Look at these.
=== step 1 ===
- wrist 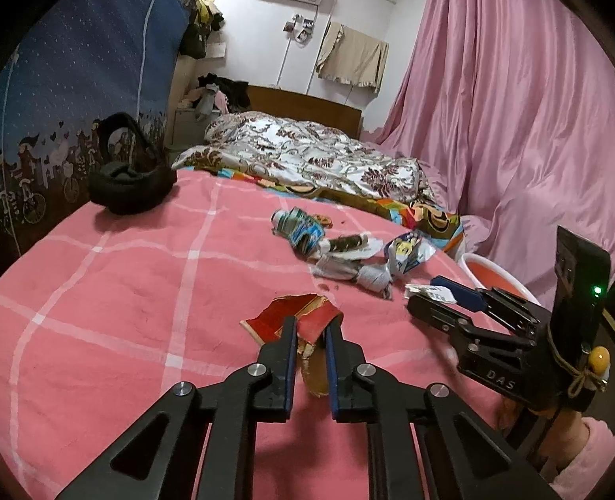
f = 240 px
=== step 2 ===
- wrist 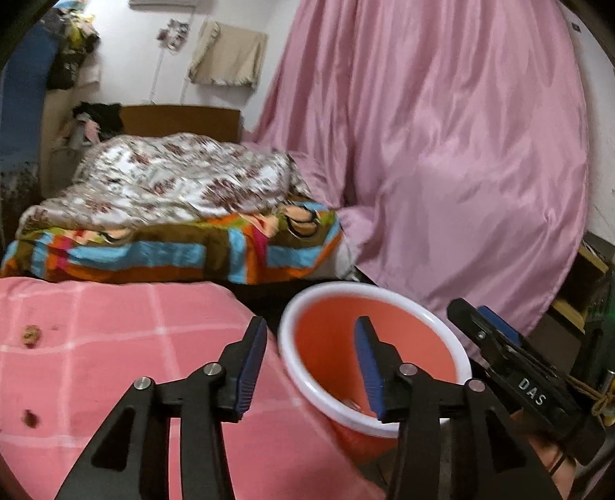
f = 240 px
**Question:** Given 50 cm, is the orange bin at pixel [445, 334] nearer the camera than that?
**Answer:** Yep.

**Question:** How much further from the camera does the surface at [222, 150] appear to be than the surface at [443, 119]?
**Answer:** The gap is 97.2 cm.

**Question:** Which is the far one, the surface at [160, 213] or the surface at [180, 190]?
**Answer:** The surface at [180, 190].

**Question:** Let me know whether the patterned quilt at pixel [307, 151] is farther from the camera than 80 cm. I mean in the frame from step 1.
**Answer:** Yep.

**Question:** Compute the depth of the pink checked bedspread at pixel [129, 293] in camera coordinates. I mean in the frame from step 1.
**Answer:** That's 13.5 cm.

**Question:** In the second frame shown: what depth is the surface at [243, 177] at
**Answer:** About 101.3 cm.

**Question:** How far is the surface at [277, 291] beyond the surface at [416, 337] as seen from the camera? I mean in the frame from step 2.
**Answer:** 35.7 cm farther.

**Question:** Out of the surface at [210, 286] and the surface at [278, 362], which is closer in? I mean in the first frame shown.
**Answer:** It looks like the surface at [278, 362] is nearer.

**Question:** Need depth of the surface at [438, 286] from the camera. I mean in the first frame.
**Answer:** Estimated at 19.4 cm.

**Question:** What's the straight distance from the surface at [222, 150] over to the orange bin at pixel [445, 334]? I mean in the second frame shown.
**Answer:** I'd say 170.7 cm.

